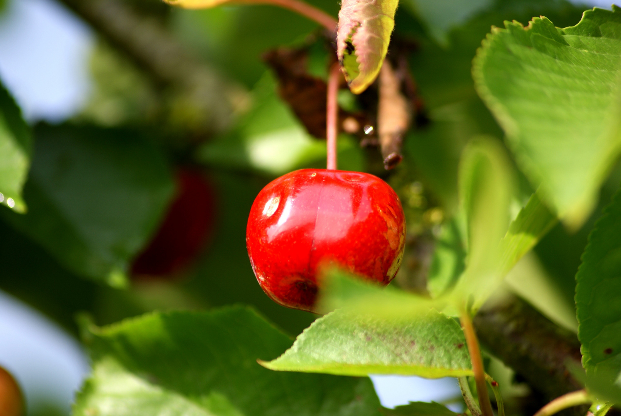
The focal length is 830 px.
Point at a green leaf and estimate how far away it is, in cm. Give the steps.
Location: (379, 346)
Opposite edges: (261, 363), (464, 344)
Size in pixels = √((464 − 261)² + (363 − 344)²) = 204 px
Physical size ≈ 2.4 cm
Distance from the camera = focal length × physical size ÷ size in pixels = 830 × 2.4 ÷ 204 = 9.8 cm
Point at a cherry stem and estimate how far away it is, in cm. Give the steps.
Location: (333, 114)
Opposite edges: (330, 168), (334, 63)
Size in pixels = √((334 − 330)² + (168 − 63)²) = 105 px
Physical size ≈ 1.5 cm
Distance from the camera = focal length × physical size ÷ size in pixels = 830 × 1.5 ÷ 105 = 11.9 cm
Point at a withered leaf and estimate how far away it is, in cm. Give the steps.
Location: (391, 116)
Opposite edges: (387, 61), (392, 168)
Size in pixels = √((392 − 387)² + (168 − 61)²) = 107 px
Physical size ≈ 1.7 cm
Distance from the camera = focal length × physical size ÷ size in pixels = 830 × 1.7 ÷ 107 = 13.2 cm
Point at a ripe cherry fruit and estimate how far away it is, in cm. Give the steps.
Location: (323, 232)
Opposite edges: (248, 252), (402, 210)
Size in pixels = √((402 − 248)² + (252 − 210)²) = 160 px
Physical size ≈ 2.0 cm
Distance from the camera = focal length × physical size ÷ size in pixels = 830 × 2.0 ÷ 160 = 10.4 cm
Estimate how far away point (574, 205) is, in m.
0.08
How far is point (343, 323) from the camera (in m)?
0.10
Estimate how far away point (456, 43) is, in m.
0.15
